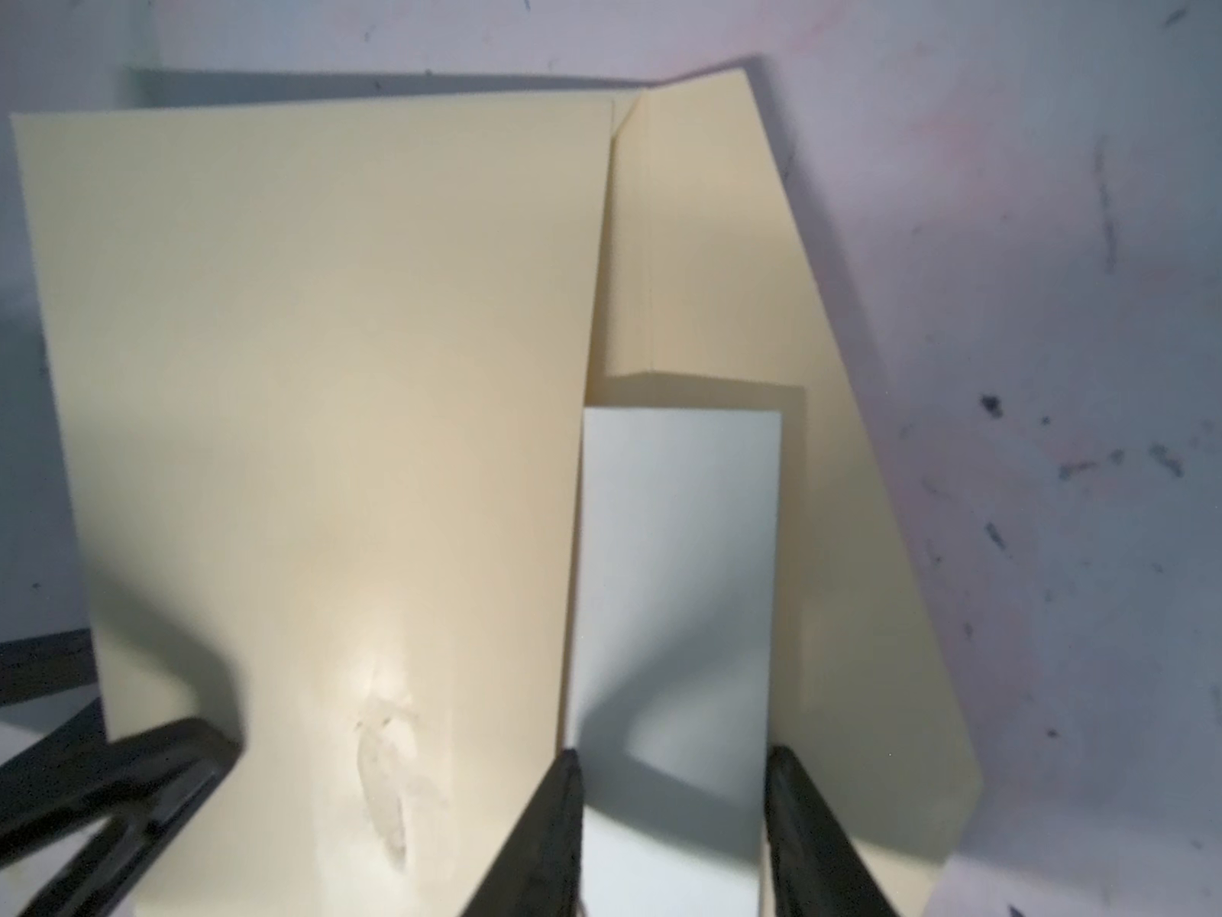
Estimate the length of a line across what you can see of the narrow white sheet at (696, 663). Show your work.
Real size: about 3.6 cm
Edge pixels: (570, 657), (769, 667)
Apparent size = sqrt((769 - 570)^2 + (667 - 657)^2) = 199 px
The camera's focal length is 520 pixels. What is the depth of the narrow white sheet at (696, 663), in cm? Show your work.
Distance = focal length * real size / apparent size = 520 * 3.6 / 199 = 9.4 cm
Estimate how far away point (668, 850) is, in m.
0.092
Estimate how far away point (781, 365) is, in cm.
8.8
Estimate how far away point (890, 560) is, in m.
0.089
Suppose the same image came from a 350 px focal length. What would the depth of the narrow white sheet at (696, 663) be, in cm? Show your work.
Distance = focal length * real size / apparent size = 350 * 3.6 / 199 = 6.3 cm
